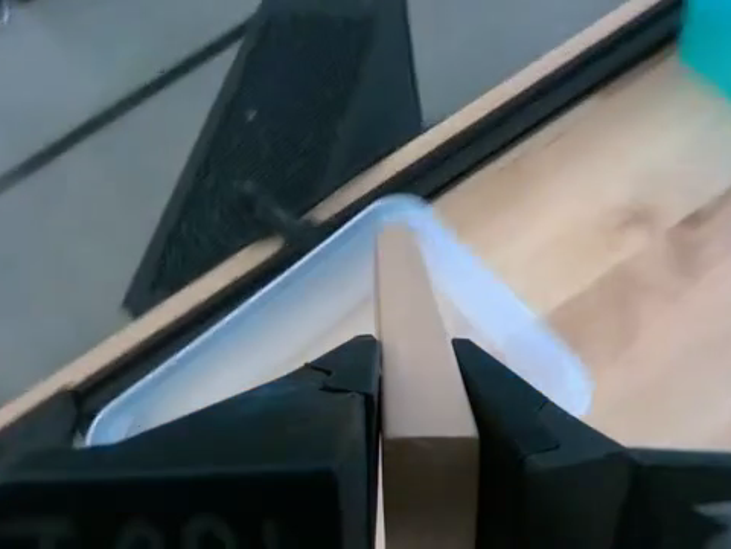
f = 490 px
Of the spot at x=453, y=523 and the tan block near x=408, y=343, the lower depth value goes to the spot at x=453, y=523.
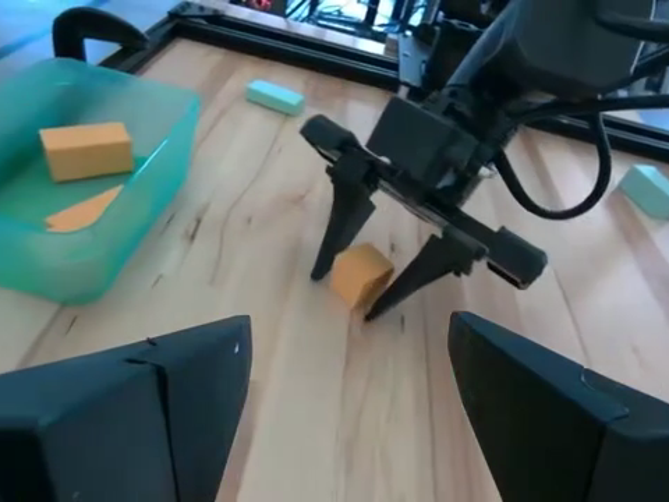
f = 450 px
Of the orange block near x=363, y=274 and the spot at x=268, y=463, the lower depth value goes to the spot at x=268, y=463.
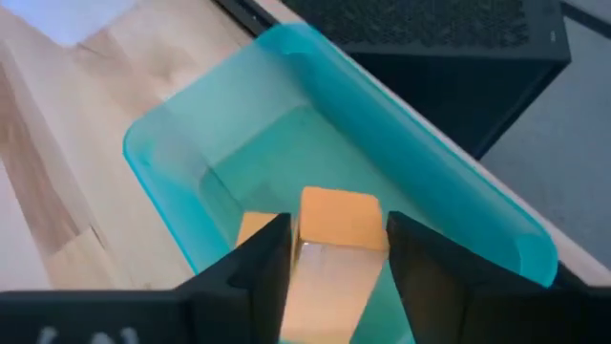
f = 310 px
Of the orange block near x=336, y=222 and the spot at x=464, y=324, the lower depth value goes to the spot at x=464, y=324.
